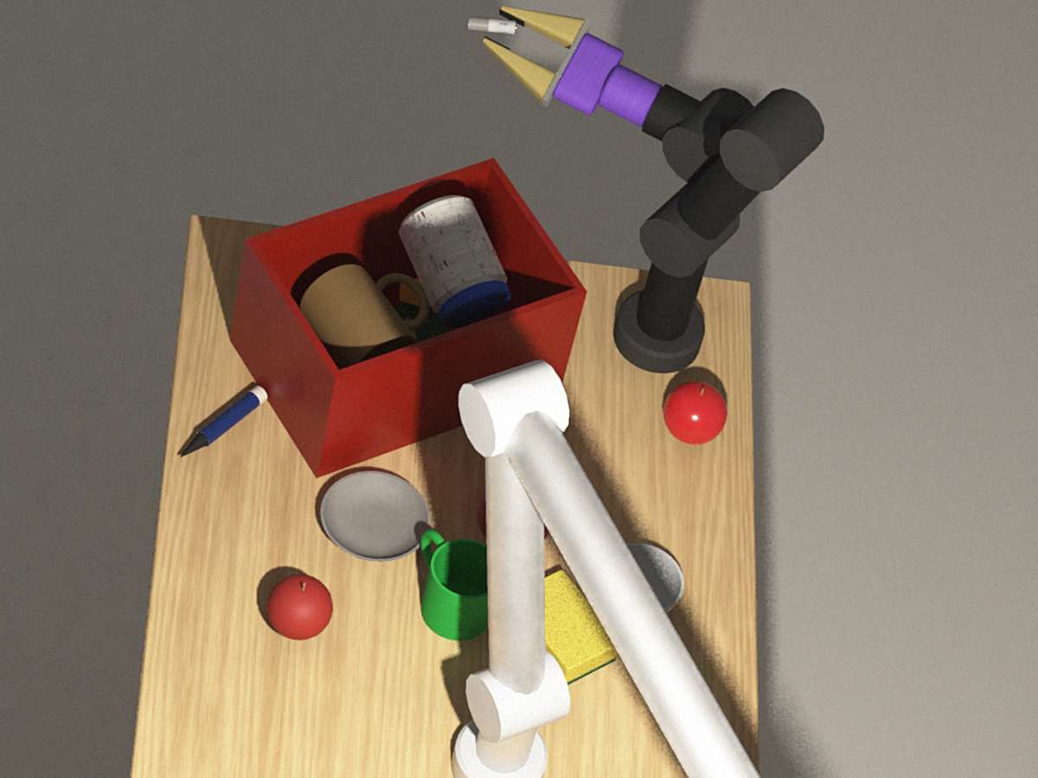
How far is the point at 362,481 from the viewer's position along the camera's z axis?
386.0 cm

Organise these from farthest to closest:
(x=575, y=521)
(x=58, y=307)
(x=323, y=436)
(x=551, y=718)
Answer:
(x=58, y=307) → (x=323, y=436) → (x=551, y=718) → (x=575, y=521)

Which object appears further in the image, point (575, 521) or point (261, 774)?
point (261, 774)

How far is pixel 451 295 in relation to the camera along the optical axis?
12.581ft

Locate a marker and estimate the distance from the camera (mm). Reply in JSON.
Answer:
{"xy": [227, 419], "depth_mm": 3879}

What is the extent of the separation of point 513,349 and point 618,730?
1.393 feet

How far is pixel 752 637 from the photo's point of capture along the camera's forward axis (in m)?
3.835

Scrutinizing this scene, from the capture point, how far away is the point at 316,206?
5183 millimetres

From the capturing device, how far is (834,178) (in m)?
5.371

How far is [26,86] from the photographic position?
17.177 feet

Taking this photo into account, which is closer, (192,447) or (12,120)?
(192,447)

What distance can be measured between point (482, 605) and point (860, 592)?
1.282m

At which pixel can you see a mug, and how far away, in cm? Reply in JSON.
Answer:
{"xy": [359, 315], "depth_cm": 383.6}

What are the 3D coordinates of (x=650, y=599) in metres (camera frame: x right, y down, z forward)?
(0.116, 0.187, 3.278)

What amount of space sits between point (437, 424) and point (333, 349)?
0.147 meters

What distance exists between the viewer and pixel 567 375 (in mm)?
4011

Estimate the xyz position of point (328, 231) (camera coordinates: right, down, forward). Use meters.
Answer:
(-0.201, -0.166, 3.887)

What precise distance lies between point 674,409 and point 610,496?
0.118 meters

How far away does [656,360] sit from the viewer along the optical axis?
4.011 metres
